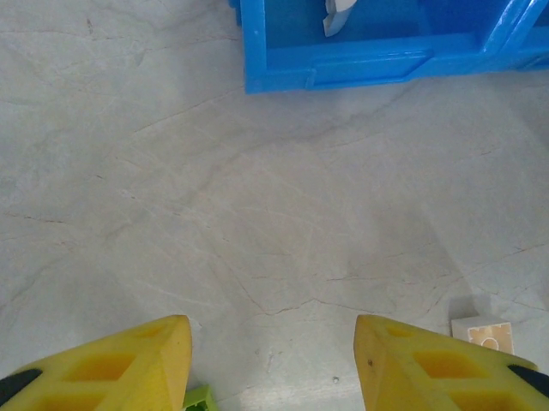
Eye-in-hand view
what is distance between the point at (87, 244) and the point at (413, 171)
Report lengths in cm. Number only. 24.1
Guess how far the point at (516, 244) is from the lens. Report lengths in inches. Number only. 10.1
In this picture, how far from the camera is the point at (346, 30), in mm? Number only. 249
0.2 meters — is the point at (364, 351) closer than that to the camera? yes
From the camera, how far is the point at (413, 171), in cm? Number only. 25.2
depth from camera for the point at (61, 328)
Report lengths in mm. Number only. 229
